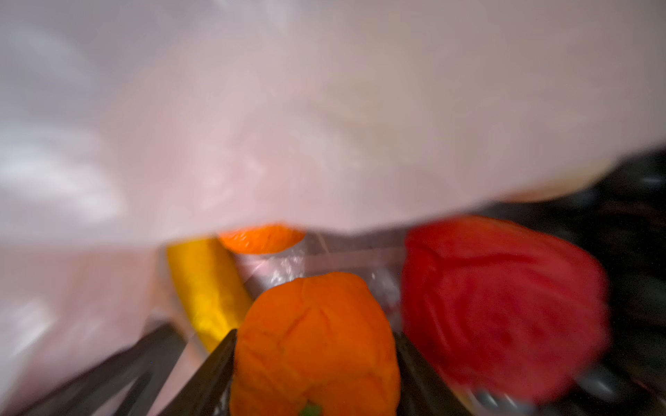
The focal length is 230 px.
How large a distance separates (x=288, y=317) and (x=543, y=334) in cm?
7.8

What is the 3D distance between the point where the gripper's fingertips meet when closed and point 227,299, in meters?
0.057

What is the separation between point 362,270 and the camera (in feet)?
0.464

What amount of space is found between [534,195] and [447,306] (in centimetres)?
5.4

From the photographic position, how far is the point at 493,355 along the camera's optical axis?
0.074 meters

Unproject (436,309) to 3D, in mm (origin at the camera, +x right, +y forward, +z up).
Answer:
(43, 85, -35)

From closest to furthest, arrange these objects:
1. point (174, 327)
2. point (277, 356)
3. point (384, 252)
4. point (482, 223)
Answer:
1. point (277, 356)
2. point (482, 223)
3. point (174, 327)
4. point (384, 252)

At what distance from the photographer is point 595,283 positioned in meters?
0.072

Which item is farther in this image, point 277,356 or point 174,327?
point 174,327

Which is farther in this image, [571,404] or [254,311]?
[571,404]

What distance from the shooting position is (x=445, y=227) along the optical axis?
0.097 metres

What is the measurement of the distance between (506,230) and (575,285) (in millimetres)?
23

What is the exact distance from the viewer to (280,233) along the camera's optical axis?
11.4cm

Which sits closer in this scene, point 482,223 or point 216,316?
point 482,223

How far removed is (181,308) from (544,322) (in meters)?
0.150

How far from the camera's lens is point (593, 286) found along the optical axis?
0.071m

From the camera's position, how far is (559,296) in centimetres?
7.1

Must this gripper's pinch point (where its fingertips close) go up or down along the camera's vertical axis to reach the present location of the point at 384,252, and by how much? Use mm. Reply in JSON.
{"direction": "up", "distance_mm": 26}

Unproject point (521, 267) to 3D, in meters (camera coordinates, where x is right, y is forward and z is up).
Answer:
(0.066, 0.075, -0.018)

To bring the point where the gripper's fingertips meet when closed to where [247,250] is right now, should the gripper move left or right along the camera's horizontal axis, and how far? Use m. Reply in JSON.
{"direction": "left", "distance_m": 0.032}

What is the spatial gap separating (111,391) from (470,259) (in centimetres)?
14.3

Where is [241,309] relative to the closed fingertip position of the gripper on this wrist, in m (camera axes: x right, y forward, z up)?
(-0.041, 0.034, -0.002)

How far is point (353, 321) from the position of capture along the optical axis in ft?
0.244

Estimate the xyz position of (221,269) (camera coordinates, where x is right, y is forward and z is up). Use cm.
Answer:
(-5.3, 12.8, -3.1)

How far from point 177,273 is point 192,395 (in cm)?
7.4

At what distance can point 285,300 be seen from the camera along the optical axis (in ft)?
0.263

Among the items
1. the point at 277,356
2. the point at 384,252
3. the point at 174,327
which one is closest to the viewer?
the point at 277,356
